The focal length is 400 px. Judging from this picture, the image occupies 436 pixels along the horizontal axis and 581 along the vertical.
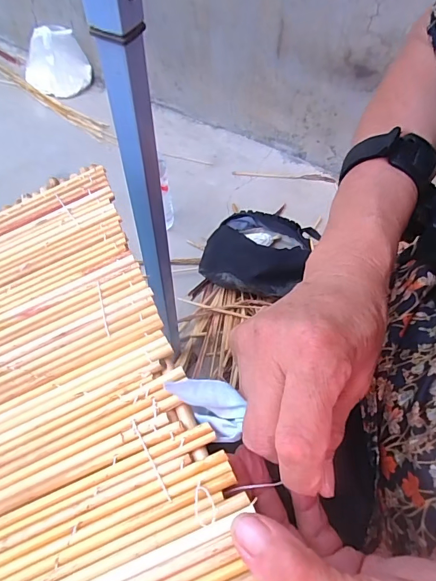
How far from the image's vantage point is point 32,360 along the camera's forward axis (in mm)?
255

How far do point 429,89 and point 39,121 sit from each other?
1182 mm

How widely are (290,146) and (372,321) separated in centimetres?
102.5

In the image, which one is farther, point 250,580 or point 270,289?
point 270,289

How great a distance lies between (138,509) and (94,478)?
0.096ft

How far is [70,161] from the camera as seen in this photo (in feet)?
3.710

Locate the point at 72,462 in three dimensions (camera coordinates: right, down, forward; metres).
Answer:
(-0.078, 0.093, 0.214)

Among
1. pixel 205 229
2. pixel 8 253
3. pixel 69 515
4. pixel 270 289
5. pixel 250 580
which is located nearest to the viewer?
pixel 250 580

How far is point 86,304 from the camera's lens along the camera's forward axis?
0.269 meters

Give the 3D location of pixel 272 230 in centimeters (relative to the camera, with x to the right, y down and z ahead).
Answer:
(12.0, -12.7, 87.2)

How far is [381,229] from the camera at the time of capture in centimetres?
24.0

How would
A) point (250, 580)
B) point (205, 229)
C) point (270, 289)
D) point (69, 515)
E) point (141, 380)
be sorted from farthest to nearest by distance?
1. point (205, 229)
2. point (270, 289)
3. point (141, 380)
4. point (69, 515)
5. point (250, 580)

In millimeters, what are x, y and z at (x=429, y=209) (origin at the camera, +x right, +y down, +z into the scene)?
(149, -56, 279)

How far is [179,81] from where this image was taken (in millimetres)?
1157

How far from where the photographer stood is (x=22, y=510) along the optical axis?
0.206 metres

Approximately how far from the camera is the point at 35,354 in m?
0.257

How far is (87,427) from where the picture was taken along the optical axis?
0.732 feet

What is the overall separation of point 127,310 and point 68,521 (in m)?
0.121

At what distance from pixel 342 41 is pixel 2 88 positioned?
1030 mm

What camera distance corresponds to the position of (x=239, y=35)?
3.259ft

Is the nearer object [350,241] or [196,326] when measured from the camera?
[350,241]

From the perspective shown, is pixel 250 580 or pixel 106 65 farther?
pixel 106 65

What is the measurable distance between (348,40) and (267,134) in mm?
329
